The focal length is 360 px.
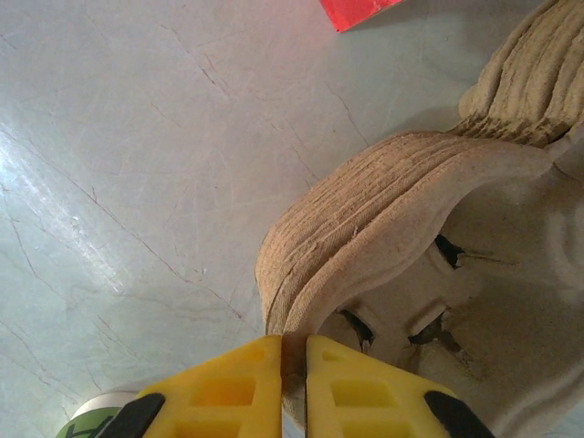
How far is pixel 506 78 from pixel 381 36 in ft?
0.225

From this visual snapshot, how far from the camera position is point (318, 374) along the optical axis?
0.070 m

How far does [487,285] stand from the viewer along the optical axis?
0.133 metres

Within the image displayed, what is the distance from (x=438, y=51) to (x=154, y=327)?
0.204 metres

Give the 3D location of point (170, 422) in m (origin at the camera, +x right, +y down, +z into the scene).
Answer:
(-0.019, 0.032, 0.056)

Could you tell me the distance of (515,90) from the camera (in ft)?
0.370

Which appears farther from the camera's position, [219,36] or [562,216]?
[219,36]

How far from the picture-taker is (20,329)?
0.187m

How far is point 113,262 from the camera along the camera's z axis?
7.19 inches

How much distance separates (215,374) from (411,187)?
0.207 feet

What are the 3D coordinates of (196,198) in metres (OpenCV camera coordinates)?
(-0.045, -0.011, 0.178)

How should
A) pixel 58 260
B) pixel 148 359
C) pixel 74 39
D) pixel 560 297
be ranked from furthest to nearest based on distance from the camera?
pixel 148 359 > pixel 58 260 > pixel 74 39 > pixel 560 297

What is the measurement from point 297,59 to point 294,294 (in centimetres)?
11.7

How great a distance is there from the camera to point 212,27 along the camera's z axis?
0.509ft

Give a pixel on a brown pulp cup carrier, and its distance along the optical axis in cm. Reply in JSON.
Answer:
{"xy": [392, 237], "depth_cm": 8.9}

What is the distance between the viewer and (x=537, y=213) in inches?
4.14

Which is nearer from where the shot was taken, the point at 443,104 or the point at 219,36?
the point at 219,36

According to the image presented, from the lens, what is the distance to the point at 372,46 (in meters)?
0.166
